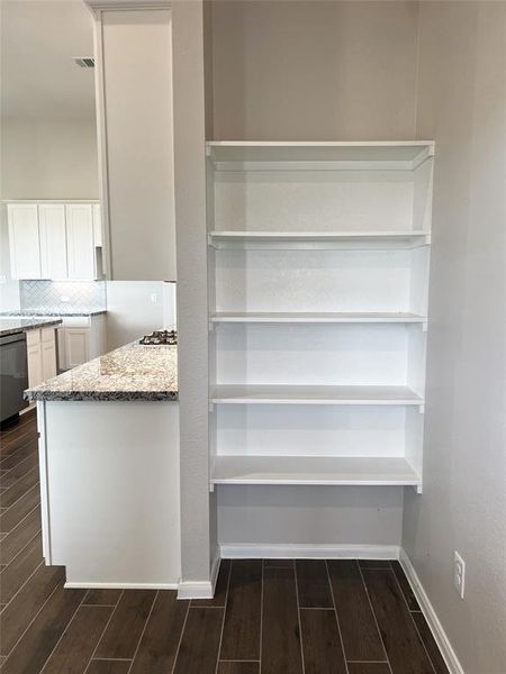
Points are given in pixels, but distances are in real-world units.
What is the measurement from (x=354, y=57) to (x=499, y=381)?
165cm

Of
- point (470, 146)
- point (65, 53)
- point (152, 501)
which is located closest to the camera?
point (470, 146)

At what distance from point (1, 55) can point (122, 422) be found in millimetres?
3431

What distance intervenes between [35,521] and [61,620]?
97cm

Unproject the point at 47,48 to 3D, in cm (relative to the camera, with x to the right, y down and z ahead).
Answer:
(-159, -223, 363)

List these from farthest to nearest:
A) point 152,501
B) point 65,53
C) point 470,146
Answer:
point 65,53, point 152,501, point 470,146

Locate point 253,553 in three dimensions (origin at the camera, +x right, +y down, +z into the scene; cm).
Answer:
(0, 112, 243)

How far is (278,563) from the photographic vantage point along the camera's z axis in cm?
239

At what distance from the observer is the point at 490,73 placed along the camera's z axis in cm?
145

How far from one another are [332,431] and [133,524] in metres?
1.04

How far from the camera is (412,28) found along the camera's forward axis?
7.02 feet

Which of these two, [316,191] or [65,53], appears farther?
[65,53]

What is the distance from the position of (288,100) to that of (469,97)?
88 centimetres

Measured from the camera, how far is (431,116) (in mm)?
1980

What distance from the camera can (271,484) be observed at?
230cm

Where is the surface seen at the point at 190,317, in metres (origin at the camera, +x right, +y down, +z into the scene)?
(-0.26, -0.08, 1.98)

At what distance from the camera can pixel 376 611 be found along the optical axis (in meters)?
2.03

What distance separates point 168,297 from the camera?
15.9ft

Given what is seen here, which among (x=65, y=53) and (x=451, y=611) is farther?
(x=65, y=53)

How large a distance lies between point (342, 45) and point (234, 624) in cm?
260

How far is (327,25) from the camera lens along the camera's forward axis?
216 cm

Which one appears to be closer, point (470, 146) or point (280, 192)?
point (470, 146)

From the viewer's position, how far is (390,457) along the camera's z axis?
2350 millimetres
